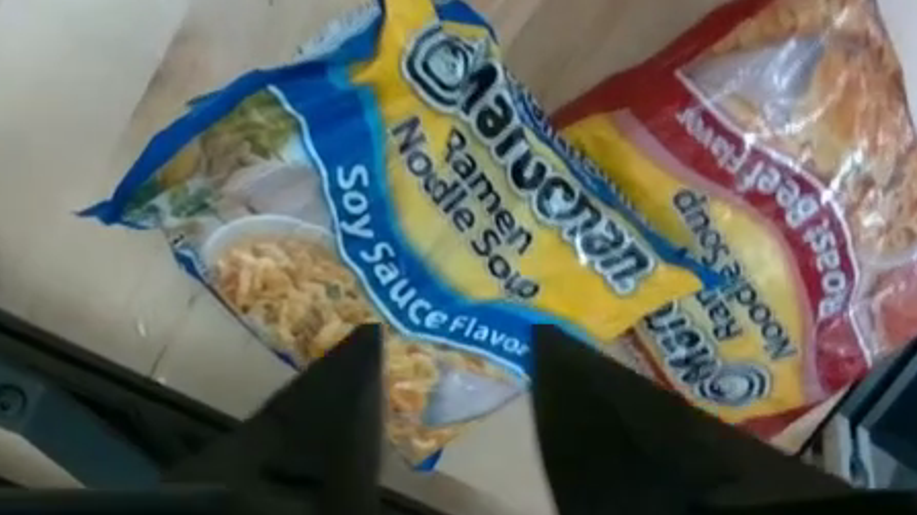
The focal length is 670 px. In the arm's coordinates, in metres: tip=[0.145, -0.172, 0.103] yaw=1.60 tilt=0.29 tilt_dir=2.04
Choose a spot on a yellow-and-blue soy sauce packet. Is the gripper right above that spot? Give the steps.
Yellow-and-blue soy sauce packet: at (390, 245)
Where the gripper would land: (394, 284)
Error right in the image ≈ -0.002 m
Error up in the image ≈ 0.009 m
Image right, in the arm's axes = (cos(yaw), sin(yaw)) = (cos(1.60), sin(1.60)) = (-0.029, 1.000)
Image up, in the arm's axes = (-sin(yaw), cos(yaw)) = (-1.000, -0.029)
Move = error right * image right + error up * image up = -0.002 * (-0.029, 1.000) + 0.009 * (-1.000, -0.029) = (-0.009, -0.002) m
Target = tip + move = (0.145, -0.172) + (-0.009, -0.002) = (0.136, -0.174) m
Distance to move = sqrt((-0.009)^2 + (-0.002)^2) = 0.009 m
Lined up (within 0.02 m)? 0.009 < 0.02, so yes
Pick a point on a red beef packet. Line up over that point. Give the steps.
Red beef packet: at (780, 255)
Where the gripper would land: (394, 284)
Error right in the image ≈ 0.096 m
Error up in the image ≈ 0.002 m
Image right, in the arm's axes = (cos(yaw), sin(yaw)) = (cos(1.60), sin(1.60)) = (-0.029, 1.000)
Image up, in the arm's axes = (-sin(yaw), cos(yaw)) = (-1.000, -0.029)
Move = error right * image right + error up * image up = 0.096 * (-0.029, 1.000) + 0.002 * (-1.000, -0.029) = (-0.005, 0.096) m
Target = tip + move = (0.145, -0.172) + (-0.005, 0.096) = (0.140, -0.076) m
Distance to move = sqrt((-0.005)^2 + 0.096^2) = 0.096 m
Lined up already (within 0.02 m)? 0.096 >= 0.02, so no
